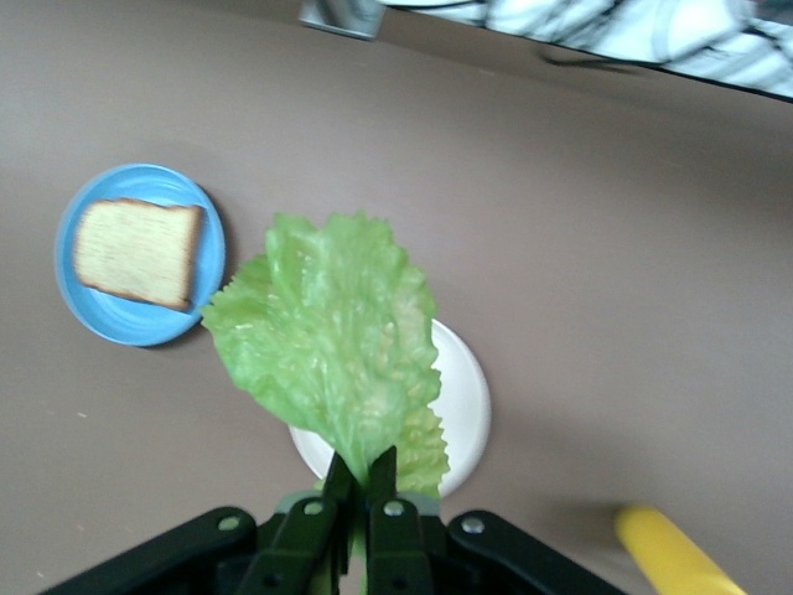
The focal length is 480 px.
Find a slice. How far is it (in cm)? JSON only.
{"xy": [136, 244], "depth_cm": 51.3}
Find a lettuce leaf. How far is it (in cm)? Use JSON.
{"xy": [320, 322], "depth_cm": 14.5}
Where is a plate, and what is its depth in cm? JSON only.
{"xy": [122, 321], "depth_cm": 52.5}
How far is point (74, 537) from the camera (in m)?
0.547
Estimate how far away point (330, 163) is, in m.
0.514
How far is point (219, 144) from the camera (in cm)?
53.3
